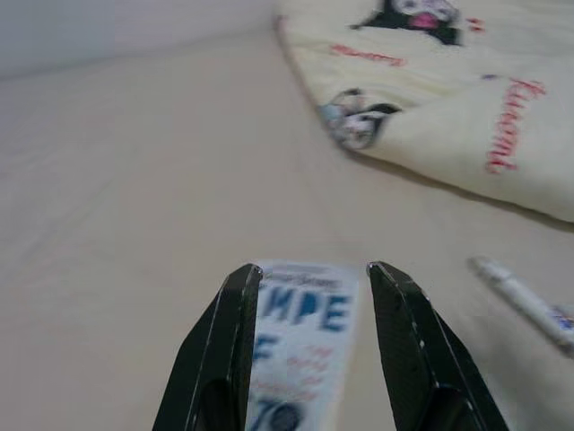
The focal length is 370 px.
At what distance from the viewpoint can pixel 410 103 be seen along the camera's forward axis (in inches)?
21.62

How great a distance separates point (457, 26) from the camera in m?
0.71

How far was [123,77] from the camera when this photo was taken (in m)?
0.81

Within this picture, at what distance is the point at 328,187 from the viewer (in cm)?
54.9

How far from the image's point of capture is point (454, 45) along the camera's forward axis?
2.231 feet

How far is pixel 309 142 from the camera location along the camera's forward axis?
0.61 m

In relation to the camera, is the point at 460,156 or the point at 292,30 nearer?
the point at 460,156

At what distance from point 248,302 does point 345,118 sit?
51.4 centimetres

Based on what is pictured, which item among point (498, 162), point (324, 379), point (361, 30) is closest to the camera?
point (324, 379)

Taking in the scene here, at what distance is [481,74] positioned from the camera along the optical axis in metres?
0.61

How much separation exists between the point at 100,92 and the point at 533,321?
874mm

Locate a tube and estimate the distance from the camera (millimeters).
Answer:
(529,304), 406 millimeters

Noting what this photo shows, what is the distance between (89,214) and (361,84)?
47.5cm

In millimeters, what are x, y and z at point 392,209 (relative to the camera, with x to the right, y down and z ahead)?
(147, -7, 515)

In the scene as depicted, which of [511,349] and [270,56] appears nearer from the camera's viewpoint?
[511,349]

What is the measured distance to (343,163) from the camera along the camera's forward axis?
0.57 metres

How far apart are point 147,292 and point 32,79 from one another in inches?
26.99

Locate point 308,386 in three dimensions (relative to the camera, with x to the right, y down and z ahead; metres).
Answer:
(0.021, 0.169, 0.357)
